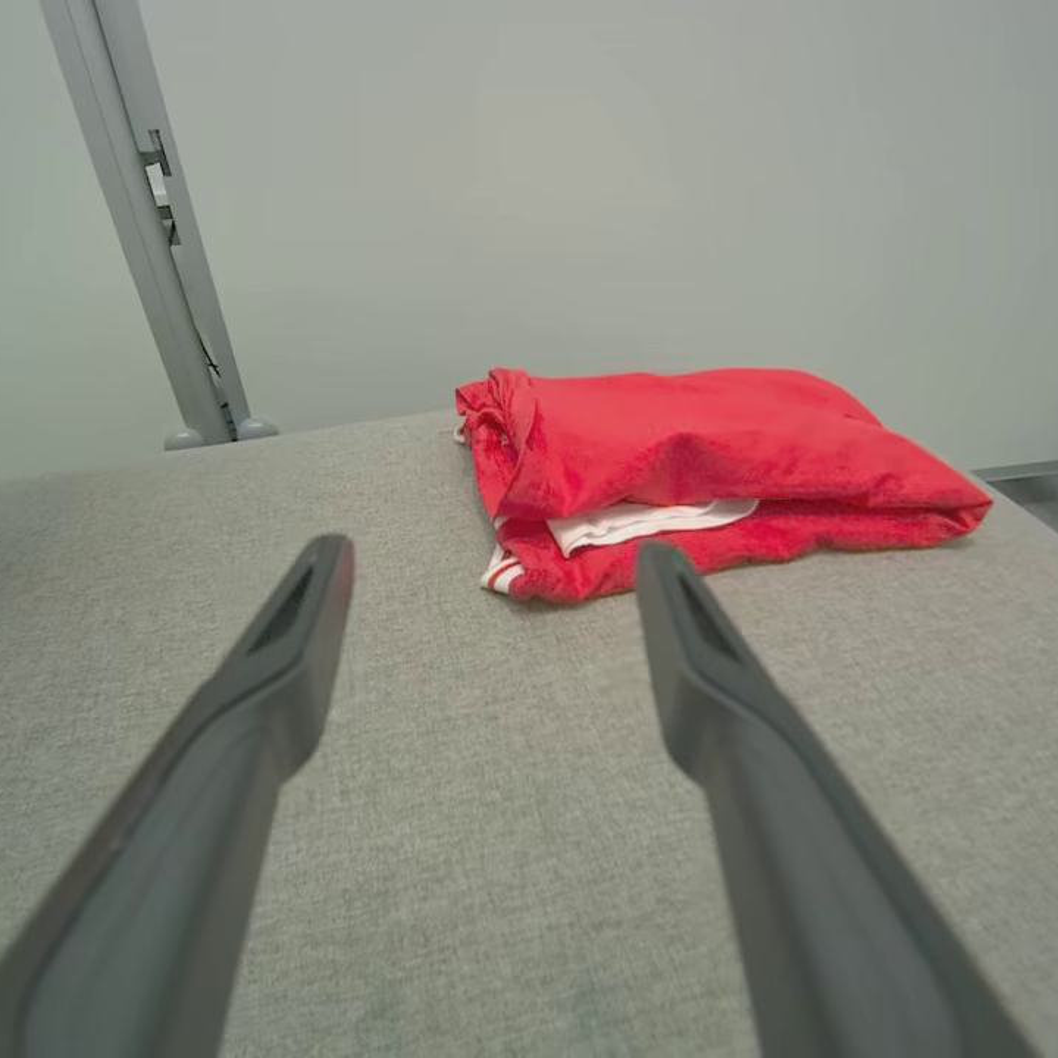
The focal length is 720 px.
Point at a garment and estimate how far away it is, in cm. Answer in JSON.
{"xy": [719, 435], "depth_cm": 28.0}
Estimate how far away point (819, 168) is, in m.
0.643
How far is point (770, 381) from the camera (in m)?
0.370
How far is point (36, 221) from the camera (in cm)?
57.8
